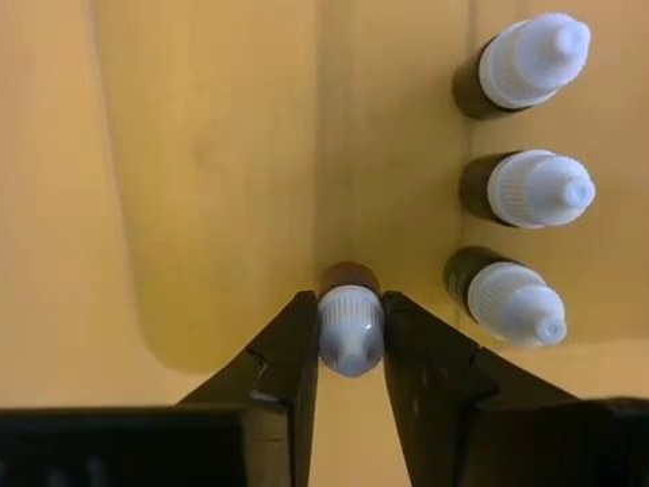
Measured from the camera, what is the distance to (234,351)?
0.142m

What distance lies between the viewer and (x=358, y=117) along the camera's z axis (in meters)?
0.132

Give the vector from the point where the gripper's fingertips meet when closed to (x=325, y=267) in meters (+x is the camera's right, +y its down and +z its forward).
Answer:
(-0.008, -0.011, 0.029)

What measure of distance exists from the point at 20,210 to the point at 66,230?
0.053 feet

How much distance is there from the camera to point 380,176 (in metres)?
0.134

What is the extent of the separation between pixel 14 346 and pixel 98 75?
94mm

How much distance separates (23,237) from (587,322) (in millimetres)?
182

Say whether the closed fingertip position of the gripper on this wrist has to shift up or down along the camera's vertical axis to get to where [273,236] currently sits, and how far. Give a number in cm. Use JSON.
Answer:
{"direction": "up", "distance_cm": 2.0}

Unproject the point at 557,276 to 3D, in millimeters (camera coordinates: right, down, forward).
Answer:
(72, 10, 138)

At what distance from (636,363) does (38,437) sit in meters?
0.164

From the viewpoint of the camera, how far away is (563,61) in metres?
0.085

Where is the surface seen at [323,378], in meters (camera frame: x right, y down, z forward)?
(0.000, 0.044, 0.143)

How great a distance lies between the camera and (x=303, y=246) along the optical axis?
0.137 meters

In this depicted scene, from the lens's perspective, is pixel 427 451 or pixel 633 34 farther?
pixel 633 34

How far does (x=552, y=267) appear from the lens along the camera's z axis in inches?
5.40

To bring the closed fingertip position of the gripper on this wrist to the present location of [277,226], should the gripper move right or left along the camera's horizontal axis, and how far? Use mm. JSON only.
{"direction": "left", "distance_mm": 22}

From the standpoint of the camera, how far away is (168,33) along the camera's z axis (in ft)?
0.423

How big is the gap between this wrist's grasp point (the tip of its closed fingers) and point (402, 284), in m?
0.034

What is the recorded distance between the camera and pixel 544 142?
0.433ft

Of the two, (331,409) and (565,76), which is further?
(331,409)

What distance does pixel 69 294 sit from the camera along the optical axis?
14.0cm

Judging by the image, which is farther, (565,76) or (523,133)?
(523,133)

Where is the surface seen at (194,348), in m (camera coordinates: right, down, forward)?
(-0.043, 0.034, 0.143)

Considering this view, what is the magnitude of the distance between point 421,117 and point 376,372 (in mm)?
81

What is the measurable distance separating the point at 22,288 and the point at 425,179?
0.440 ft
